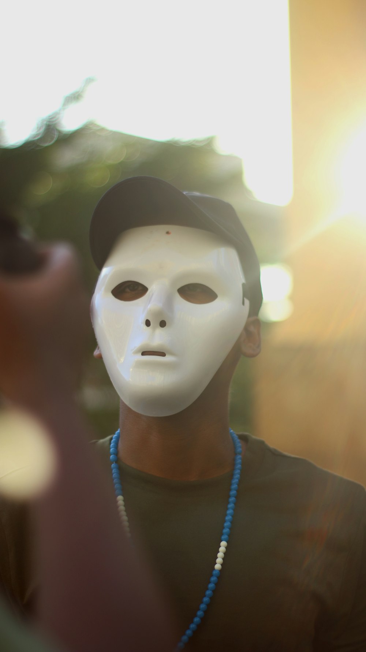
the white mask at (168, 314) range from camera	92.1 centimeters
estimated width of the white mask at (168, 314)	16.9 centimeters
distance from camera to the black baseball cap	97.8 centimeters
